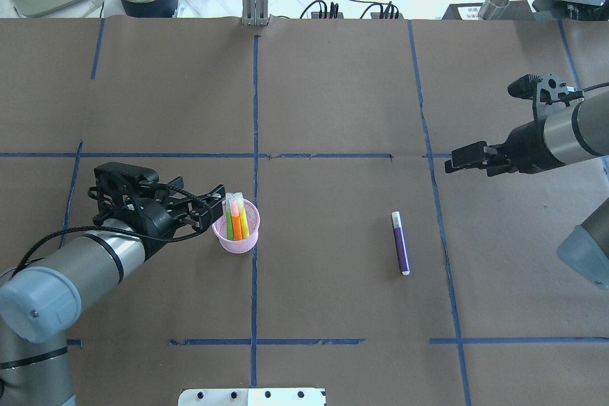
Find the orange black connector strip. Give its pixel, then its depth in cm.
(320, 14), 113.2 cm
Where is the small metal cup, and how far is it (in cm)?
(490, 9), 107.3 cm
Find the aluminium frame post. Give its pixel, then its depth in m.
(254, 12), 0.992 m
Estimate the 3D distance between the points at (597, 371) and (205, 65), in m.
1.05
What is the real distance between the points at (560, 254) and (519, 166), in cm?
13.5
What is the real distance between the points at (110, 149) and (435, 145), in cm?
74.5
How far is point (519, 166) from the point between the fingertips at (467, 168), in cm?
12.6
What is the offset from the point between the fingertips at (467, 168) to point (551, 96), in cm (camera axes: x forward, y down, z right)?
-14.6, -9.0, 4.3
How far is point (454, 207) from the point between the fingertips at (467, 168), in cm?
17.7
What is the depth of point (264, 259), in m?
0.81
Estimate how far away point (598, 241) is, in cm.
48.7
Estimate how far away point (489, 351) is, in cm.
75.8
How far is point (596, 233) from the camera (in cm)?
49.1
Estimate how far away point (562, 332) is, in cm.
77.0
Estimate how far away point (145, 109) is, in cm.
93.8
